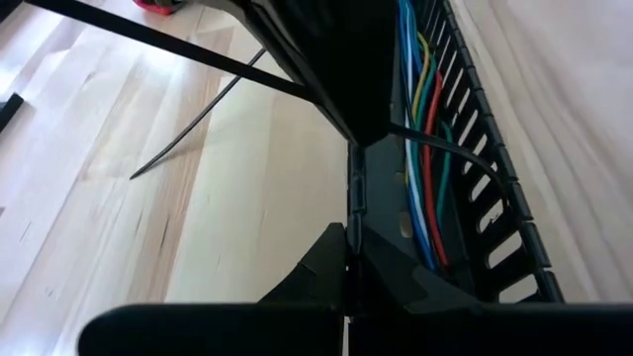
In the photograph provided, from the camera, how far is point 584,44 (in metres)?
0.21

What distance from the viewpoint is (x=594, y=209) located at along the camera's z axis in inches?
5.83

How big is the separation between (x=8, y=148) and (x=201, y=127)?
17.2cm

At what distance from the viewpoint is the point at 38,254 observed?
0.19 metres

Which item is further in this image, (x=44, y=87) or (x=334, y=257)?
(x=44, y=87)

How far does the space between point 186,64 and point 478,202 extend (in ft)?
0.84

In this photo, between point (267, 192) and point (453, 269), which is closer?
point (453, 269)

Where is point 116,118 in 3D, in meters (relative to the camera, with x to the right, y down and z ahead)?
(-0.163, -0.050, 0.255)

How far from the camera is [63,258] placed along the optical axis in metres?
0.19

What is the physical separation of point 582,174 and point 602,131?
33mm

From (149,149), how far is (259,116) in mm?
82

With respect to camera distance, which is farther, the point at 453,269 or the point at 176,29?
the point at 176,29

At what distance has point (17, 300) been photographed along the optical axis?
178 mm

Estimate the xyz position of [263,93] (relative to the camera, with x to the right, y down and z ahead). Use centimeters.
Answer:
(-4.1, -6.5, 23.8)

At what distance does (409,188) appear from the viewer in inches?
6.49

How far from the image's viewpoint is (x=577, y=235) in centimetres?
14.3

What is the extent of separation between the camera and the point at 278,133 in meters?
0.21

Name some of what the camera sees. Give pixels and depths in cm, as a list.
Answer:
- black slotted duct [484, 198]: 13.8 cm
